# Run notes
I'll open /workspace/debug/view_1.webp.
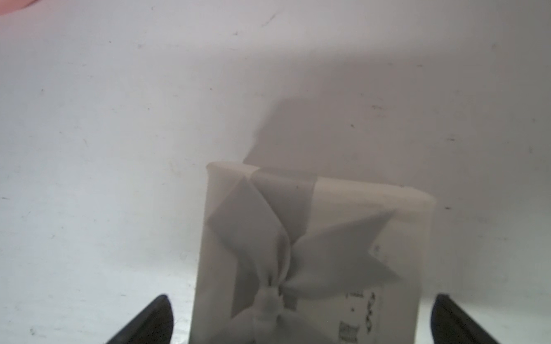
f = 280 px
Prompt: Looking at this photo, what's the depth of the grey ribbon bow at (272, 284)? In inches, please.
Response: 3.4 in

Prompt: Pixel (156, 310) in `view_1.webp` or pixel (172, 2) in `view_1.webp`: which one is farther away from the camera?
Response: pixel (172, 2) in `view_1.webp`

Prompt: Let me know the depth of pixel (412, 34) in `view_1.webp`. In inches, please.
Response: 4.4 in

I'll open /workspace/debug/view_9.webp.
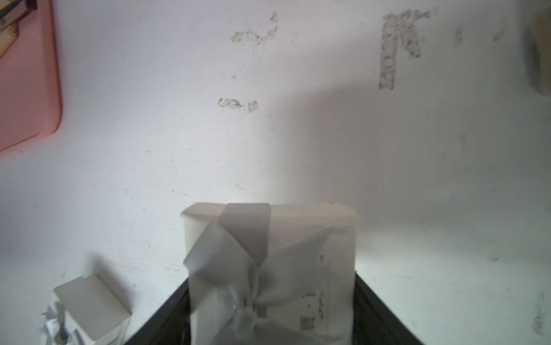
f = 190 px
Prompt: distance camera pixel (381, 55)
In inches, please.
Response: 5.0 in

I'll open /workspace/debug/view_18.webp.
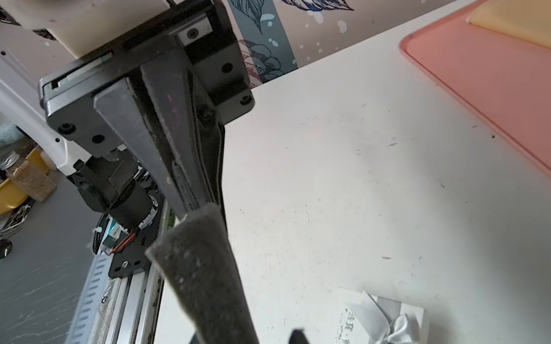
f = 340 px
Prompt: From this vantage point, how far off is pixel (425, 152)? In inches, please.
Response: 17.4 in

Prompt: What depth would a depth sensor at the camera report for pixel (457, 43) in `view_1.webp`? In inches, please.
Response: 4.2 in

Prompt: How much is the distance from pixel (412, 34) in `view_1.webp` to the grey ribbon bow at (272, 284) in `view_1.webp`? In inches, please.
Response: 4.2 in

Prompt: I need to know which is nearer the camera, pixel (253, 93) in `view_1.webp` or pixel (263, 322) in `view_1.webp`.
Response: pixel (263, 322) in `view_1.webp`

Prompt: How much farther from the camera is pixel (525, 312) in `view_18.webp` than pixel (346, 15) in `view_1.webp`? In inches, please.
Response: 7.3 in

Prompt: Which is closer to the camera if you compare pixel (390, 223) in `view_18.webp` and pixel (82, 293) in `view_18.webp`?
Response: pixel (390, 223) in `view_18.webp`

